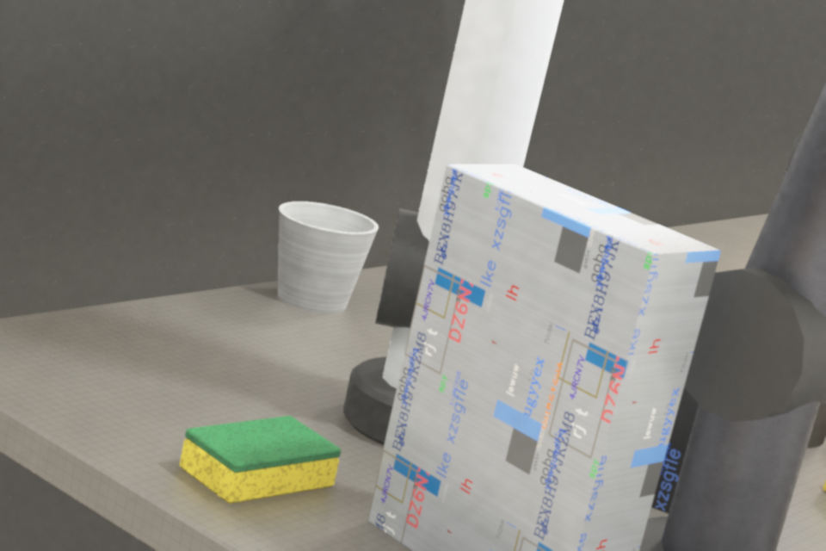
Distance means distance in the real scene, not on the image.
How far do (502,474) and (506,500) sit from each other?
0.015 m

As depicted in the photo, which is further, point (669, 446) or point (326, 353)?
point (326, 353)

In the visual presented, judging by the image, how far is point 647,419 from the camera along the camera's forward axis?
91.1cm

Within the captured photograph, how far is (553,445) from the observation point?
91.7cm

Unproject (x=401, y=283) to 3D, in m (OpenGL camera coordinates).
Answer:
(-0.008, -0.006, -1.124)

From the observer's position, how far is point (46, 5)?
1.326 metres

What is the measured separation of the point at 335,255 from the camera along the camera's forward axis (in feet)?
4.528

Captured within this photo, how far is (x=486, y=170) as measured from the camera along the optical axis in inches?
38.31

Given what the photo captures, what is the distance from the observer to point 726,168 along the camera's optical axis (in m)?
2.349

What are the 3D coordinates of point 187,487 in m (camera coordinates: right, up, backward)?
(-0.138, -0.130, -1.020)

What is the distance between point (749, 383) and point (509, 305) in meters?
0.140

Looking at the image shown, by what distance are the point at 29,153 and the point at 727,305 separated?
0.664 meters

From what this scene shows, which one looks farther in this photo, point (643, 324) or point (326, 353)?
point (326, 353)

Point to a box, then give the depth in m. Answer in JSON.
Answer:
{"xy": [539, 369], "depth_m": 0.922}

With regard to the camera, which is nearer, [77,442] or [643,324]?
[643,324]

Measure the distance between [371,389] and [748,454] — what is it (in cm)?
30.1

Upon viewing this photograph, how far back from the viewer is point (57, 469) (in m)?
1.046

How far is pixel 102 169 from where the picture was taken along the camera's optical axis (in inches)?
56.38
